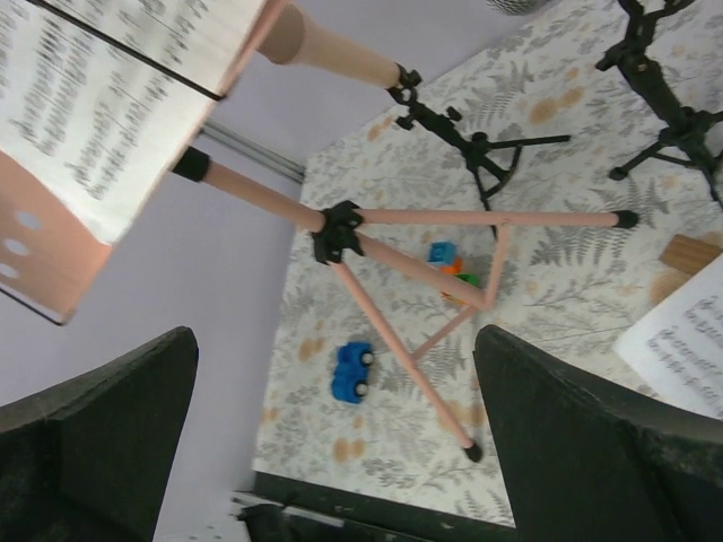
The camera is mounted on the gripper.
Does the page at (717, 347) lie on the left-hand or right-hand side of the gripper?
right
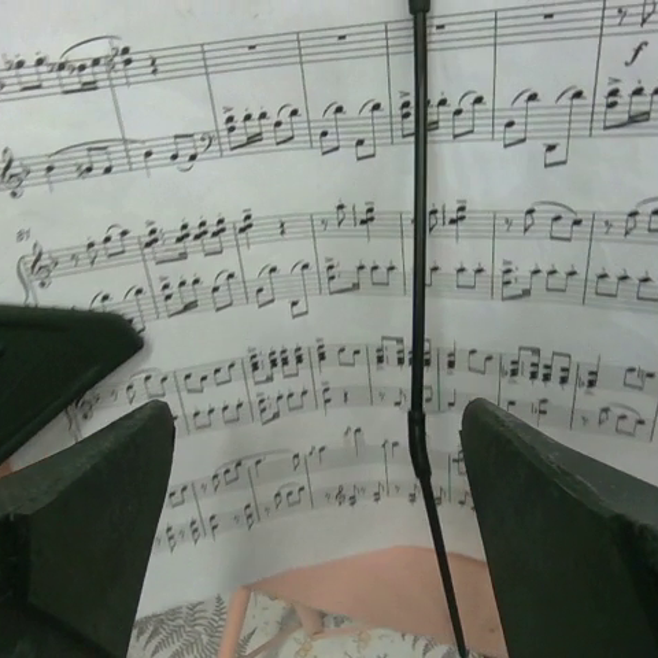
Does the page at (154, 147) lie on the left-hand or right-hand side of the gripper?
left
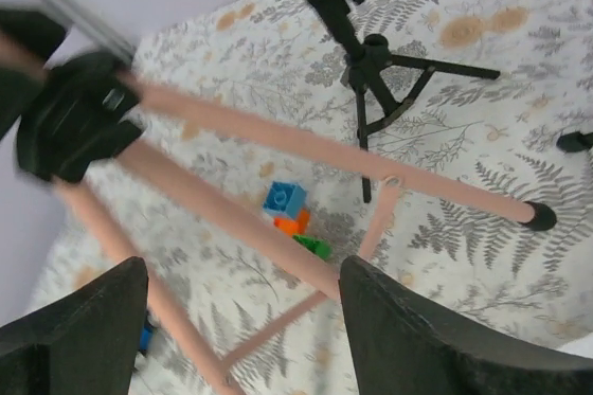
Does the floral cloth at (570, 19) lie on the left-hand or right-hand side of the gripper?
right
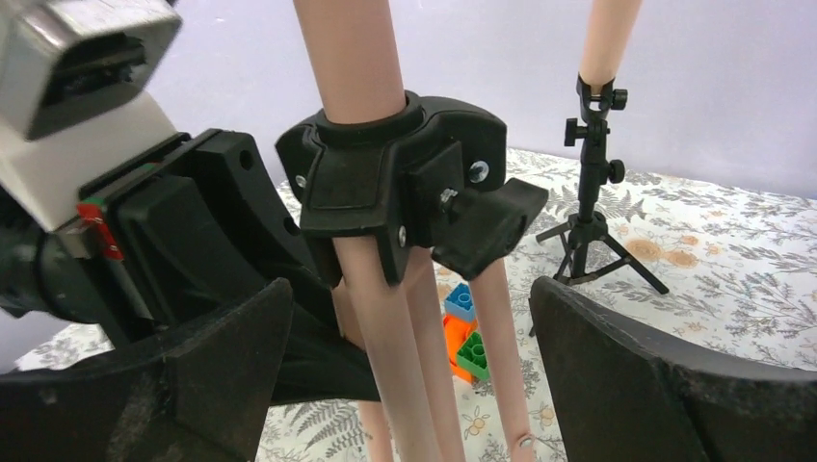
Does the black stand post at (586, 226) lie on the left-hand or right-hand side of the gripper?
right
